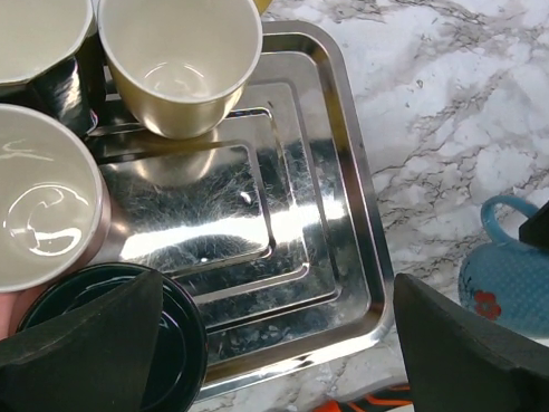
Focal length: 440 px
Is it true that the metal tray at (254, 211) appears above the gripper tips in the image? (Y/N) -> Y
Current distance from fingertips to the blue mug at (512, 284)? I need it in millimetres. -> ~229 millimetres
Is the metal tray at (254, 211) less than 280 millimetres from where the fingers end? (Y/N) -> Y
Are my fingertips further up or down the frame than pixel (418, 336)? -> up
